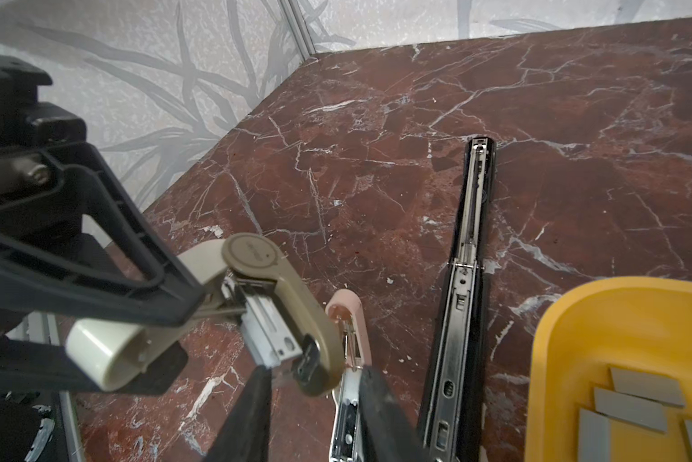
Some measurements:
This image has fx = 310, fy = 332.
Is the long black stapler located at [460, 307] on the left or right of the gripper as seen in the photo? Right.
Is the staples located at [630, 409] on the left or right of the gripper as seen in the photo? Right.
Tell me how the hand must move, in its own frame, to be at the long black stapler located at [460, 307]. 10.8 centimetres right, 7.2 centimetres down, 10.1 centimetres forward.
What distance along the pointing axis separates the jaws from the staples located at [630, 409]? 3.7 centimetres.
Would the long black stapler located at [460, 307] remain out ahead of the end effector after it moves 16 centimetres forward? No.
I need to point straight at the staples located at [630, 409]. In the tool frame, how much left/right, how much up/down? 17.4 centimetres right, 7.9 centimetres down.
